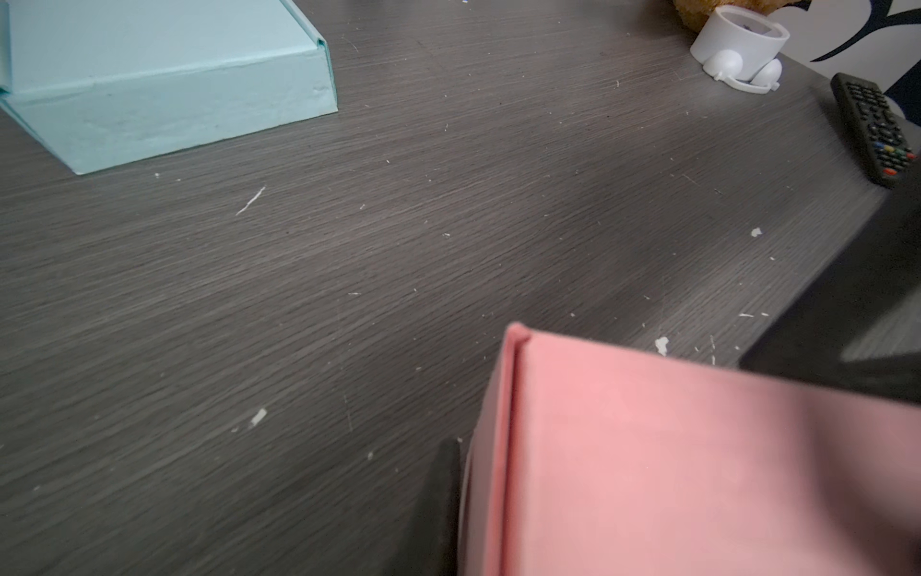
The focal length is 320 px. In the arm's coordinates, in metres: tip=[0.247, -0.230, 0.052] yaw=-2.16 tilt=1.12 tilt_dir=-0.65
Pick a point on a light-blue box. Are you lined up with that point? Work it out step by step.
Light-blue box: at (129, 80)
Spot straight below the gripper: (454, 480)
Gap right in the picture ≈ -0.178 m
Gap up in the picture ≈ 0.160 m
Picture right, in the arm's axes = (cos(yaw), sin(yaw)) = (cos(-2.16), sin(-2.16)) = (-0.556, -0.831)
Picture up, in the arm's axes = (-sin(yaw), cos(yaw)) = (0.831, -0.556)
Move = gap right · picture right + gap up · picture up = -0.178 · (-0.556, -0.831) + 0.160 · (0.831, -0.556) = (0.232, 0.059) m
Target = tip + move = (0.247, -0.230) + (0.232, 0.059) = (0.479, -0.171) m
Distance to move = √(0.232² + 0.059²) = 0.239 m
Lined up (within 0.02 m)? 0.239 ≥ 0.02, so no
